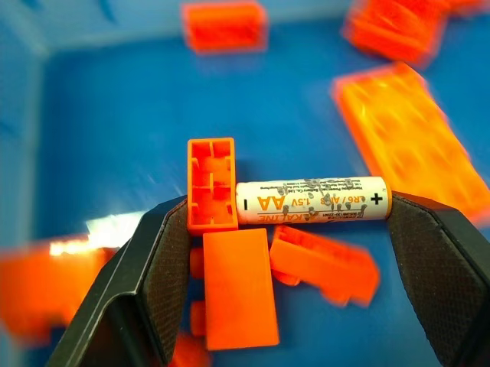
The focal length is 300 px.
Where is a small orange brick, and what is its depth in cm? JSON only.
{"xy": [212, 183], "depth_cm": 9.7}
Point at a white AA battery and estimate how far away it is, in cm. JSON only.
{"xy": [310, 200], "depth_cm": 10.0}
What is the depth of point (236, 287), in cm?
9.2
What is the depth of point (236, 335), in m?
0.086
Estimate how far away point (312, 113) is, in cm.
12.9
